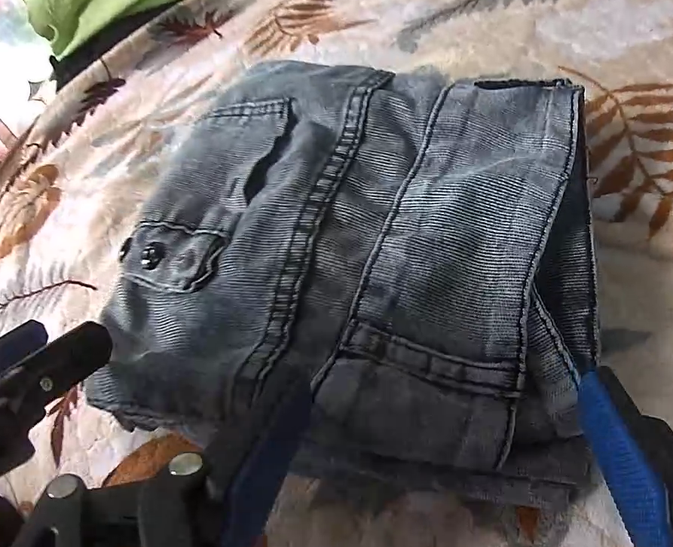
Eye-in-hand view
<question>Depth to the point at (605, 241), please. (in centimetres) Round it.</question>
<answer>19</answer>
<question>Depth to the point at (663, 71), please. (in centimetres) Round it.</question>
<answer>23</answer>
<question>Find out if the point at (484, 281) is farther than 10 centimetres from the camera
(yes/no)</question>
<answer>yes</answer>
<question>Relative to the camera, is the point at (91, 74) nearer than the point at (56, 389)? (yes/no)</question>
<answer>no</answer>
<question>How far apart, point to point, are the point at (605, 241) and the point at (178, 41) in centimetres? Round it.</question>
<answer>54</answer>
